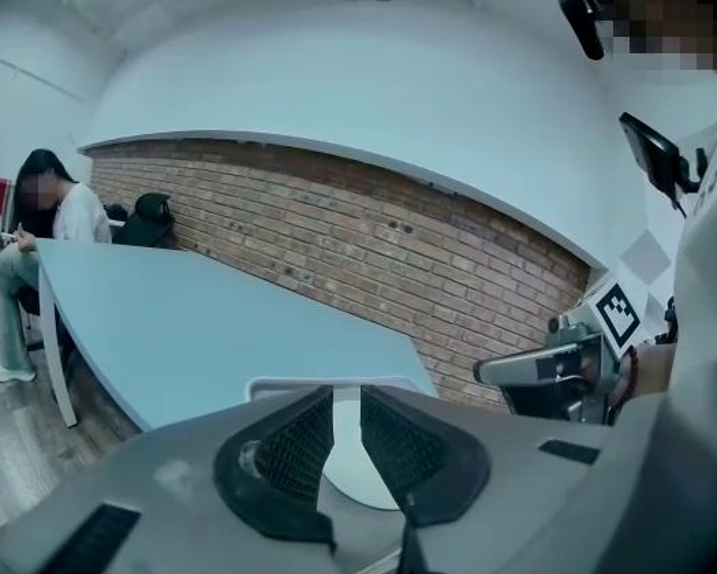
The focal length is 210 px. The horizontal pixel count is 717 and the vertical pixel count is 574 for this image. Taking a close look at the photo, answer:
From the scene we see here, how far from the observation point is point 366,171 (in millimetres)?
895

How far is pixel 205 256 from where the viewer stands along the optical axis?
3.123 feet

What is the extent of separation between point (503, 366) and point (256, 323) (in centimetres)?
48.3

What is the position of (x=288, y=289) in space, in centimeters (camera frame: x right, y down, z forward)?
(-33.0, 1.0, 94.3)

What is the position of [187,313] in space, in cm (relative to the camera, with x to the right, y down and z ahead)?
(-35.9, 5.8, 35.3)

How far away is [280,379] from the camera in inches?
10.13

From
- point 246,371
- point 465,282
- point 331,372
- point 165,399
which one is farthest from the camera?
point 465,282

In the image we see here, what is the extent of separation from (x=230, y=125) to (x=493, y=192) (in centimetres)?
129.4

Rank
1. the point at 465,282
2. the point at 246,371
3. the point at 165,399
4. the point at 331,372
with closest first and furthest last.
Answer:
the point at 165,399, the point at 246,371, the point at 331,372, the point at 465,282

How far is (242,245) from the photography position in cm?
94.9

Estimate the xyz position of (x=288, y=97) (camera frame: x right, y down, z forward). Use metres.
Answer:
(-0.320, -0.924, 0.754)

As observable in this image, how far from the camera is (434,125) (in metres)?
0.73

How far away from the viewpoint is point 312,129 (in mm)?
762

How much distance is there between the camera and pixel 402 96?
0.73m

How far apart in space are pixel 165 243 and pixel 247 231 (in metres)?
0.65

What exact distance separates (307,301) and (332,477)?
2.477 ft

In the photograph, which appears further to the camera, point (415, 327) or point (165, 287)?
point (415, 327)

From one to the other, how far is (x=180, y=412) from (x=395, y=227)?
920mm

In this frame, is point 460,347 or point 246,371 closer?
point 246,371

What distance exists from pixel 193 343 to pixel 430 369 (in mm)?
935

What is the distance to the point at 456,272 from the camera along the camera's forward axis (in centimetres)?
89.3

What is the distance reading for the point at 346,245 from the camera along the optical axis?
920 millimetres
